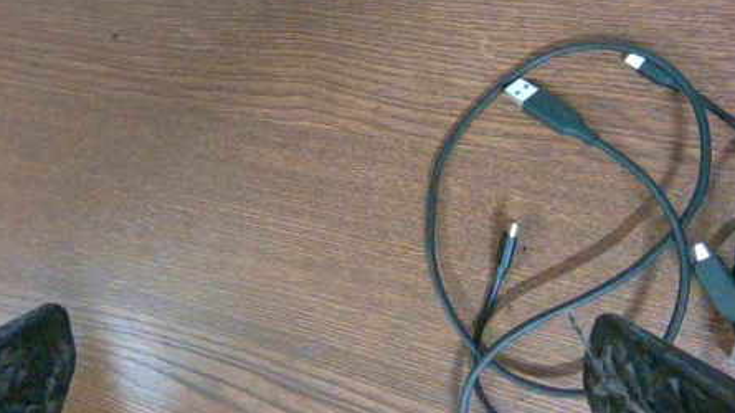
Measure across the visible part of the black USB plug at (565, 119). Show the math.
Actual span ≈ 4.8 cm
Edges: (511, 86), (597, 138)
Apparent span = √((597 − 511)² + (138 − 86)²) = 100 px
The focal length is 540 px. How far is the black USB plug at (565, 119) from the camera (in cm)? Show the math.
Depth = focal length × actual span / apparent span = 540 × 4.8 / 100 = 25.9 cm
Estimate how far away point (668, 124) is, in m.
0.255
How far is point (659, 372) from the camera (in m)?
0.074
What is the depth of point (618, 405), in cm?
8.5
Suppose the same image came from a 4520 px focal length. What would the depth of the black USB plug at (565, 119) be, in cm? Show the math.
Depth = focal length × actual span / apparent span = 4520 × 4.8 / 100 = 217.0 cm
